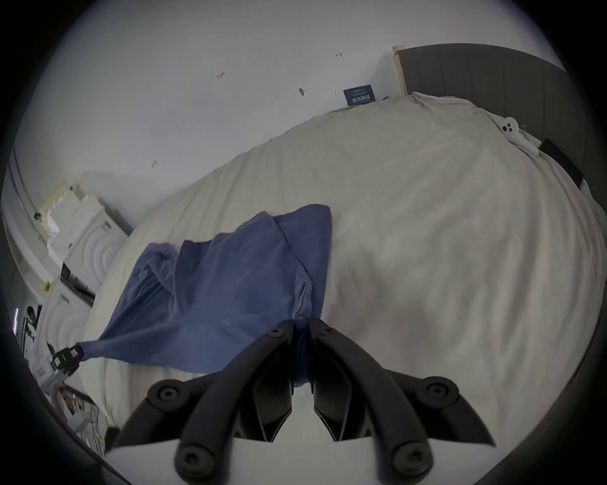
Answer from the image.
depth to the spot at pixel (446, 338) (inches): 4.1
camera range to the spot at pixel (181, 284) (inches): 10.0
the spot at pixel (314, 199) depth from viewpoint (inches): 11.3
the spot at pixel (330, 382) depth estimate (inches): 2.6
